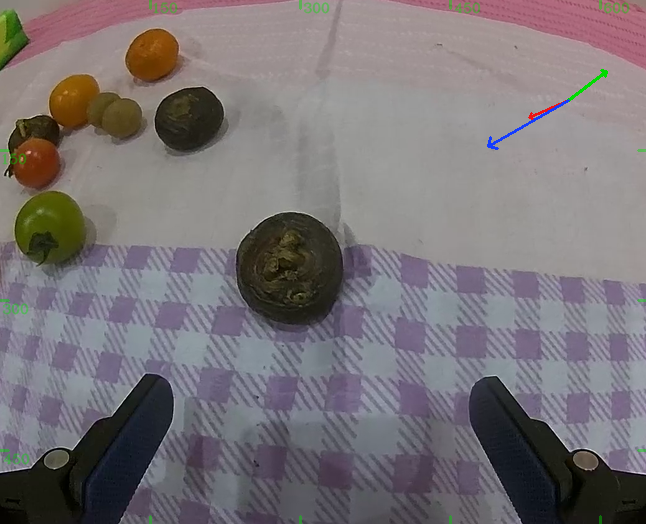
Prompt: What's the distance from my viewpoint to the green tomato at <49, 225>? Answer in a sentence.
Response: It's about 145 mm away.

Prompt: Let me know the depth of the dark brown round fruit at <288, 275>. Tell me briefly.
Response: Roughly 134 mm from the viewpoint.

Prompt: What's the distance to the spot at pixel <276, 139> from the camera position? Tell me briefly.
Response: Estimated at 193 mm.

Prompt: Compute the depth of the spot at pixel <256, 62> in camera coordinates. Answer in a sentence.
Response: I'd estimate 228 mm.

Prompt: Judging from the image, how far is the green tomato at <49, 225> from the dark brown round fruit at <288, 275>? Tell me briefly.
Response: Looks like 118 mm.

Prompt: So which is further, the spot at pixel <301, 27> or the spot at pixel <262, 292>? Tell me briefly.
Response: Probably the spot at pixel <301, 27>.

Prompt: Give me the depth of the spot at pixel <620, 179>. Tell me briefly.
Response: 177 mm from the camera.

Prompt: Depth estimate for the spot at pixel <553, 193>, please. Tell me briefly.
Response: Maybe 172 mm.

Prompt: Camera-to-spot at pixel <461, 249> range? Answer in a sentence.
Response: That's 160 mm.

